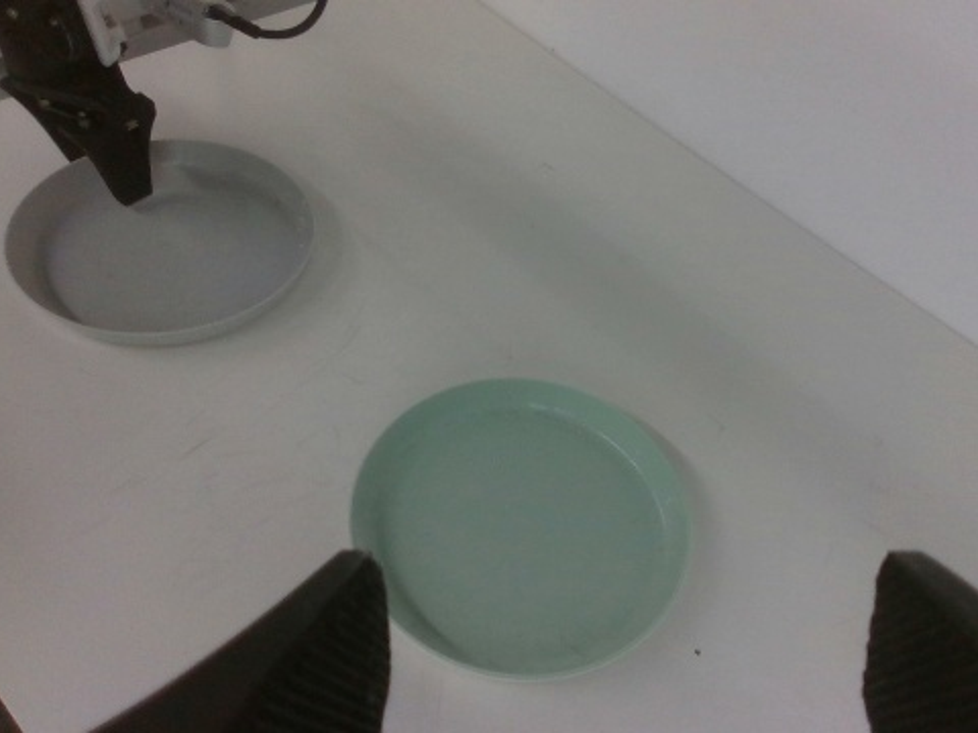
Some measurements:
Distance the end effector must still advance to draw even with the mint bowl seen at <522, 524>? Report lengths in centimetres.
Still 35.9 centimetres.

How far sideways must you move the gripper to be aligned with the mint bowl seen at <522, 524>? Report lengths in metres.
I'd say 0.045 metres to the left.

